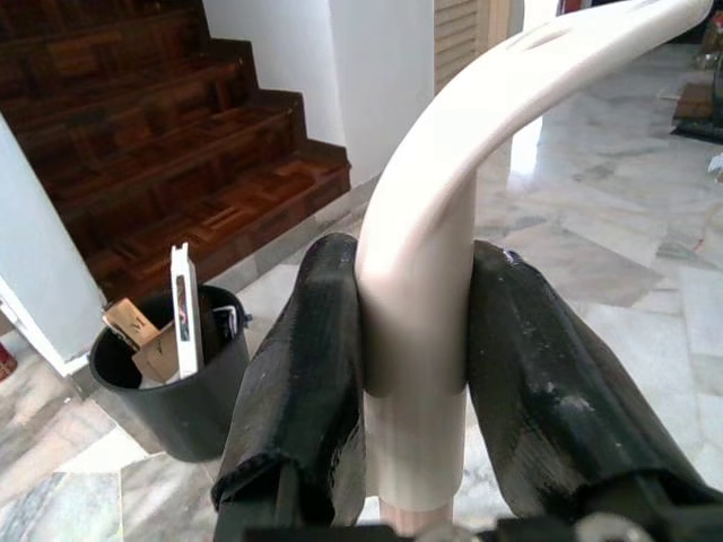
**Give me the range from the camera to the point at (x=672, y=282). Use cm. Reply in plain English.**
The picture puts the point at (x=672, y=282) at a depth of 121.3 cm.

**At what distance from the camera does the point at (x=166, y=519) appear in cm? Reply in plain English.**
The estimated depth of the point at (x=166, y=519) from the camera is 84.6 cm.

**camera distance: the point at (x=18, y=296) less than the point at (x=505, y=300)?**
Nope

